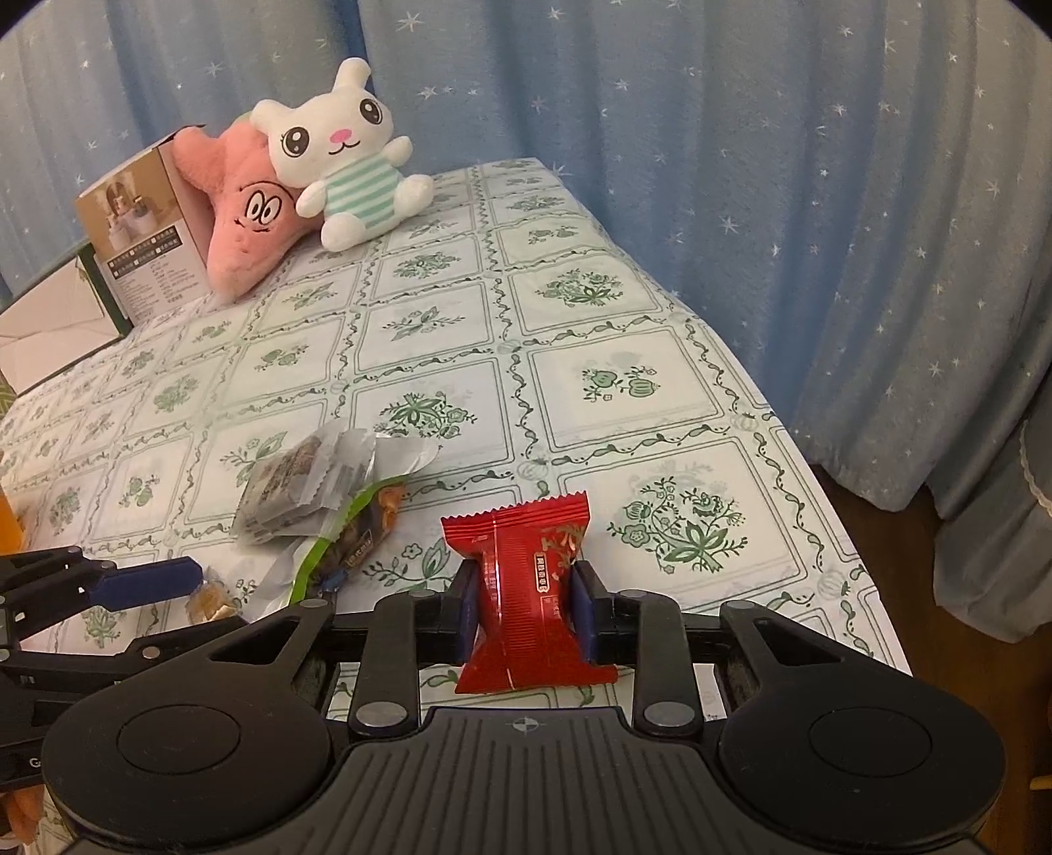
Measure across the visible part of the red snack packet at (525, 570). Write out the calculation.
Physical size: about 5.2 cm
Edges: (519, 505), (536, 686)
Size in the image = sqrt((536 - 519)^2 + (686 - 505)^2) = 182 px
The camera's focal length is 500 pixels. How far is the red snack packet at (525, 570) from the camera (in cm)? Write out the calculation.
Depth = focal length * physical size / size in the image = 500 * 5.2 / 182 = 14.3 cm
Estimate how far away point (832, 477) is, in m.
1.04
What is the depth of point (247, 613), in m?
0.18
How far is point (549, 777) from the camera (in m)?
0.05
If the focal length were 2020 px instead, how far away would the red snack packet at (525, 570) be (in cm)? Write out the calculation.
Depth = focal length * physical size / size in the image = 2020 * 5.2 / 182 = 57.7 cm
